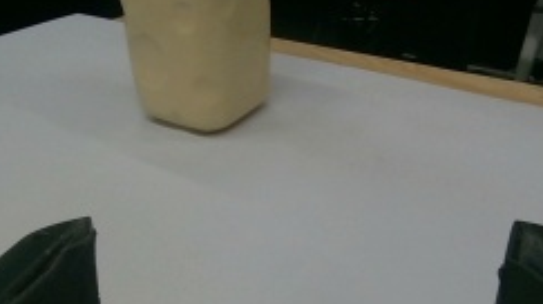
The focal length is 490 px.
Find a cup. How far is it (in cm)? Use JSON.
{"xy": [197, 7], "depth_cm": 29.2}
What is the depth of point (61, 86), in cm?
44.2
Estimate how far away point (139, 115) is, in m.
0.382
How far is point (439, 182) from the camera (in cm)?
28.9
